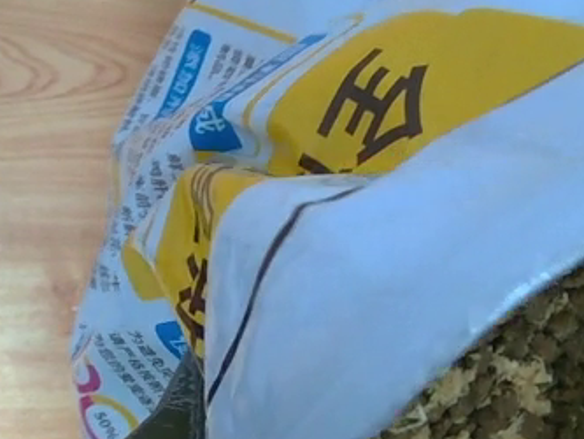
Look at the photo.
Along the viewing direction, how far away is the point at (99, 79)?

It's 12.5 inches away.

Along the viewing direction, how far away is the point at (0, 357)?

It's 12.6 inches away.

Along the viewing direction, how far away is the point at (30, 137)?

It's 12.3 inches away.

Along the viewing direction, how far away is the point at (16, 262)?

It's 12.5 inches away.

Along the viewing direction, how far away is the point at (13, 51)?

It's 12.1 inches away.

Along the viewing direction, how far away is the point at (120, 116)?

It's 12.7 inches away.

